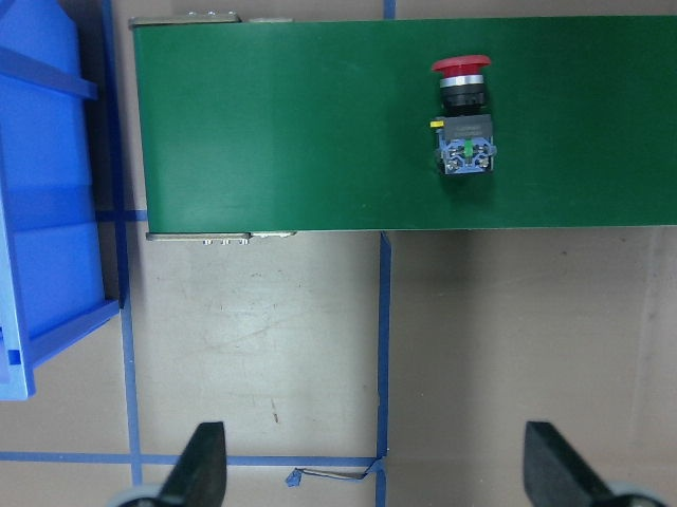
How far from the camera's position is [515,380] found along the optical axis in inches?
18.15

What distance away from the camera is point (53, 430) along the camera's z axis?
476mm

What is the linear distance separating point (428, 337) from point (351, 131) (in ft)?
0.675

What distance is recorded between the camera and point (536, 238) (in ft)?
1.440

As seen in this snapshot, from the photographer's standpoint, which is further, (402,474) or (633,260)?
(402,474)

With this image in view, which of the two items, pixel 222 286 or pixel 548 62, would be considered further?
pixel 222 286

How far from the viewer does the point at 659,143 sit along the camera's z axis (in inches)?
14.19

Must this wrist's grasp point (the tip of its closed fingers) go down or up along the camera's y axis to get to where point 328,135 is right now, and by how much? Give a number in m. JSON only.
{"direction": "up", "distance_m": 0.146}

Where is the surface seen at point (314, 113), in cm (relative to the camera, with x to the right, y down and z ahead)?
(-2.0, -10.5, 36.1)

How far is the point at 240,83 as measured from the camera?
1.172 ft

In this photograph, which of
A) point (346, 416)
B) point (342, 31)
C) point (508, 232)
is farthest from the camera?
point (346, 416)

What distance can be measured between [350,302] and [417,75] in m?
0.204

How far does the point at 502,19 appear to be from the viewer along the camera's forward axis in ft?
1.144

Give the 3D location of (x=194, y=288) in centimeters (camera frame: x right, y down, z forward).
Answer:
(-13.5, 3.1, 45.2)

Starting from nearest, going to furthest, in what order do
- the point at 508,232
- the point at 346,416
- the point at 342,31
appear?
the point at 342,31 < the point at 508,232 < the point at 346,416

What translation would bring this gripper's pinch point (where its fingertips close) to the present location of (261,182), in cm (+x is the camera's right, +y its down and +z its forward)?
(-7.2, -11.3, 20.8)

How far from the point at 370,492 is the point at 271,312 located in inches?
8.07

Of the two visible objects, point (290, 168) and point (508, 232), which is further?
point (508, 232)

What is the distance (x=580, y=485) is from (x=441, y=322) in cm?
34.4

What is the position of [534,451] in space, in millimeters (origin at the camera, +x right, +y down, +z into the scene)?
(54, 55, 138)

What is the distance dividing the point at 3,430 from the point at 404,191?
1.477ft

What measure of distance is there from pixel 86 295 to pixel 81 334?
0.132 feet

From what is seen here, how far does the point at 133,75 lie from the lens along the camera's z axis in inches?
16.60

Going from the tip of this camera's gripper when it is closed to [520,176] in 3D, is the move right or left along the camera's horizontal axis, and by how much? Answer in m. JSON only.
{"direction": "right", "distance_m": 0.121}

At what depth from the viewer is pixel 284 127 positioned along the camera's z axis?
1.189 ft

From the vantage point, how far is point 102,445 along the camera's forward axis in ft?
1.567

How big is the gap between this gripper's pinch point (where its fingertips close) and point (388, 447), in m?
0.340
